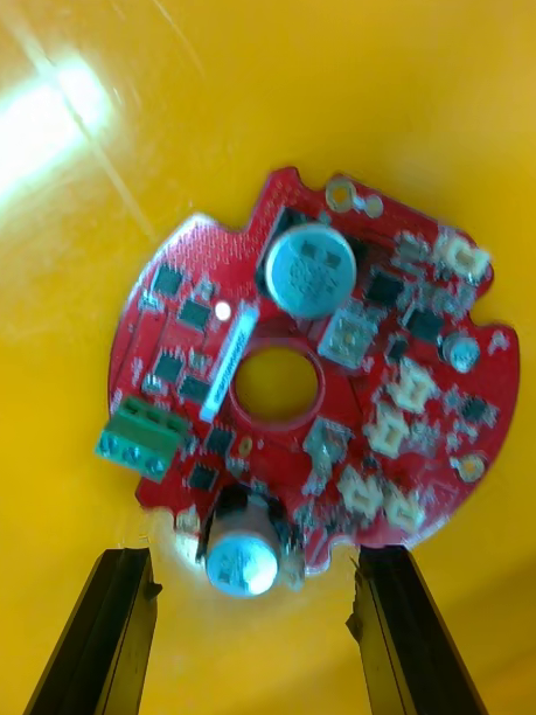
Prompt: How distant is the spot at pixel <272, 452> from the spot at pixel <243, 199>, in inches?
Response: 2.2 in.

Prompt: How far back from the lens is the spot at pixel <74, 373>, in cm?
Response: 10.3 cm.

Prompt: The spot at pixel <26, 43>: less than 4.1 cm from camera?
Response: No.

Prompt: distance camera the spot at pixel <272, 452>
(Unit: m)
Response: 0.107 m.

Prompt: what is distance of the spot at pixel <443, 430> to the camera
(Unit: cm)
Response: 10.5 cm.

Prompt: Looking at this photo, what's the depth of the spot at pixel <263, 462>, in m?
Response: 0.108 m.

